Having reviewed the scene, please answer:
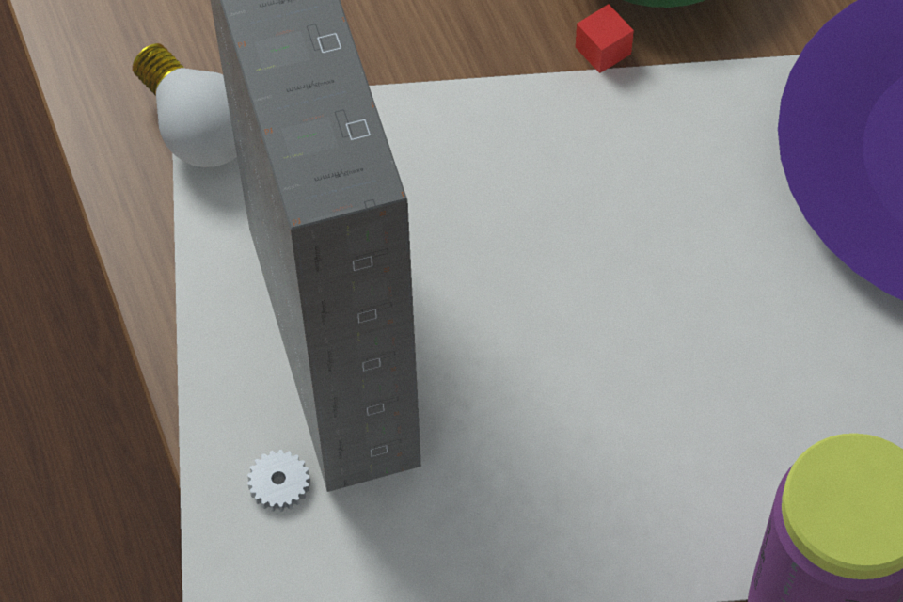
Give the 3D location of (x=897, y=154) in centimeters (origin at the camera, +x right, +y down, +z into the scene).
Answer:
(27.4, -9.0, 138.1)

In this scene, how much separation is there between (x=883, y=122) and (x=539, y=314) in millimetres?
253

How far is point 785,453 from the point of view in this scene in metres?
1.287

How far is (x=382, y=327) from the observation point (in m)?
1.130

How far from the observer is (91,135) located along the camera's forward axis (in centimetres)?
140.0

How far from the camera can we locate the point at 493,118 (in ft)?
4.599

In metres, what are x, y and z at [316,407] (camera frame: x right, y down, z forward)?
(-0.071, 0.056, 1.184)

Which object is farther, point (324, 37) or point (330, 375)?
point (330, 375)

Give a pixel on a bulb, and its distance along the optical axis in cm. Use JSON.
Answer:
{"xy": [188, 107], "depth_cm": 134.1}

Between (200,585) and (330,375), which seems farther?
(200,585)

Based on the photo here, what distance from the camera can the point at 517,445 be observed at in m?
1.291

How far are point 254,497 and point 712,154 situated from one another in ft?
1.172

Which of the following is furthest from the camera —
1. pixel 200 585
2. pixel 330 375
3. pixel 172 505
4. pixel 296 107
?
pixel 172 505

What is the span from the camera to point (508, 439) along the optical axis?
1293 millimetres

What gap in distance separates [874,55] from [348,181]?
0.497 metres

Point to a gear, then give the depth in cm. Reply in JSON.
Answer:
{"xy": [284, 490], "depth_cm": 127.1}

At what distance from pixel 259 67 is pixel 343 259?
0.100m

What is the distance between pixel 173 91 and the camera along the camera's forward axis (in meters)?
1.352

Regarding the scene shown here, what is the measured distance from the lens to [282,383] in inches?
51.68
